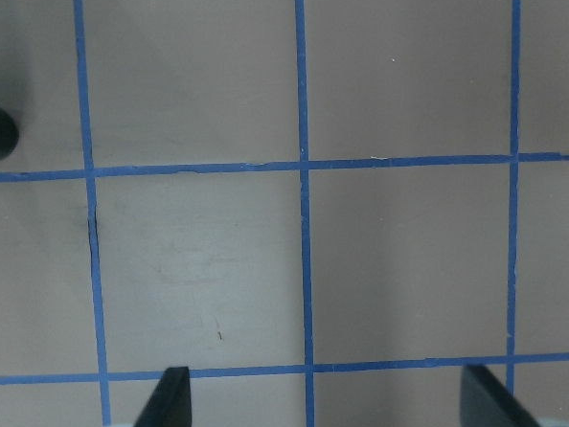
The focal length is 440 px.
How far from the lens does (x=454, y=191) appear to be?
50.6cm

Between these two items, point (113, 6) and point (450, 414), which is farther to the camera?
point (450, 414)

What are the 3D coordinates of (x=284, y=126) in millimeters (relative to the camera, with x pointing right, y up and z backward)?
(1, 97, -498)

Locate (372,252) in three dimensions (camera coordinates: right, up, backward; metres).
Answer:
(0.101, -0.045, -0.511)

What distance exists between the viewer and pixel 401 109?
0.498m

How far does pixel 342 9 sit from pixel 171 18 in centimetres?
18.7

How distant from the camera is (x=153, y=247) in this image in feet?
1.664

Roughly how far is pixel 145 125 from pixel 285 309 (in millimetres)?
263

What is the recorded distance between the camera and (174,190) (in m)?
0.502

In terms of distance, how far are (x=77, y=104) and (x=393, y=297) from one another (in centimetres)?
41.9

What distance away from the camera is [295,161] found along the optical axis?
501 mm

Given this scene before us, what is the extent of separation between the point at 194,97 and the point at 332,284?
0.866ft

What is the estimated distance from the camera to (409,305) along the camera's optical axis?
517 mm

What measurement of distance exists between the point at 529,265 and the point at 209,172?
1.269ft

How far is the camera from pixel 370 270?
513 mm

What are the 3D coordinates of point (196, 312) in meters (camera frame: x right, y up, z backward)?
(-0.101, -0.115, -0.514)

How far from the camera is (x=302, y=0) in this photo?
48.6 cm

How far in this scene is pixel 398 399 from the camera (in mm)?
526

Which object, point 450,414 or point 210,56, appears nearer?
point 210,56

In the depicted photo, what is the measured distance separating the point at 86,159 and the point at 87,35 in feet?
0.442
